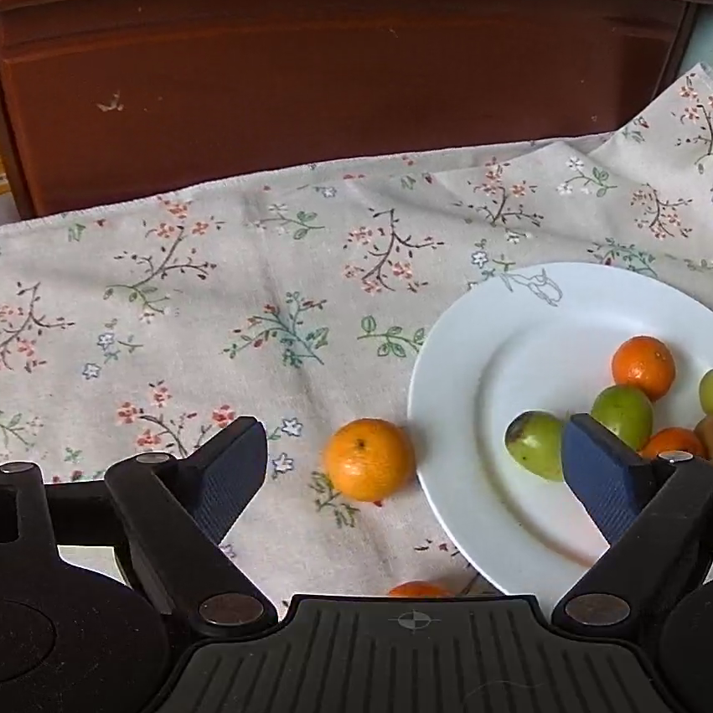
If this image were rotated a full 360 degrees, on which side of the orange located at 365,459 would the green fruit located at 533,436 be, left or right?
Right
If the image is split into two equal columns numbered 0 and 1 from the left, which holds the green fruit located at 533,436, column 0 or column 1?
Column 1
